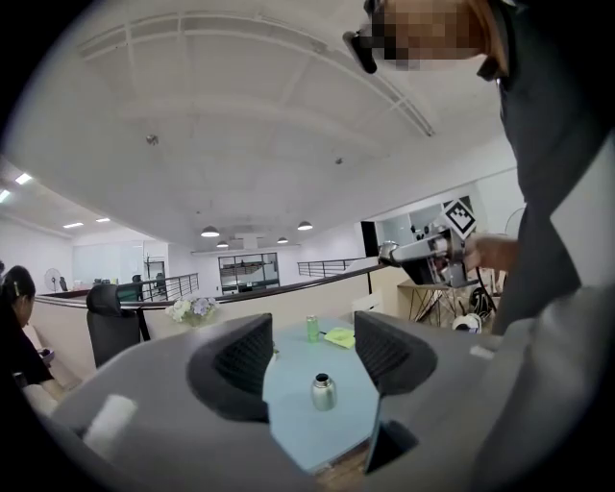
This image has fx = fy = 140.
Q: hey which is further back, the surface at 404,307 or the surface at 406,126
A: The surface at 406,126
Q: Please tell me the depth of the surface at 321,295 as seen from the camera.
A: Approximately 1.11 m
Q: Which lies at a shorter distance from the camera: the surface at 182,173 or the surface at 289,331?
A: The surface at 289,331
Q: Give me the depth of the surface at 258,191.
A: Approximately 4.26 m
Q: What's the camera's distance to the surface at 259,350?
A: Approximately 0.07 m
